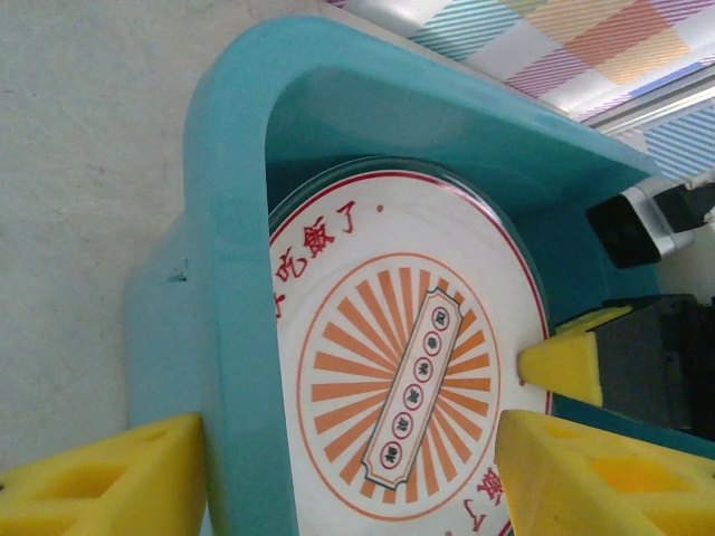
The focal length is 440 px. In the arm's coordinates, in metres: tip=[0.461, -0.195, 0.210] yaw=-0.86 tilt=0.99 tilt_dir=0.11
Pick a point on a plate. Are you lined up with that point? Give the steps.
Plate: pixel (408, 302)
Going straight down, the gripper lands at: (125, 419)
Gap right in the image ≈ 0.074 m
Gap up in the image ≈ 0.049 m
Image right, in the arm's axes = (cos(yaw), sin(yaw)) = (cos(-0.86), sin(-0.86)) = (0.652, -0.758)
Image up, in the arm's axes = (-sin(yaw), cos(yaw)) = (0.758, 0.652)
Move = gap right × image right + gap up × image up = 0.074 × (0.652, -0.758) + 0.049 × (0.758, 0.652) = (0.085, -0.024) m
Target = tip + move = (0.461, -0.195) + (0.085, -0.024) = (0.546, -0.219) m
Distance to move = √(0.085² + (-0.024)²) = 0.088 m
Lined up (within 0.02 m)? 0.088 ≥ 0.02, so no
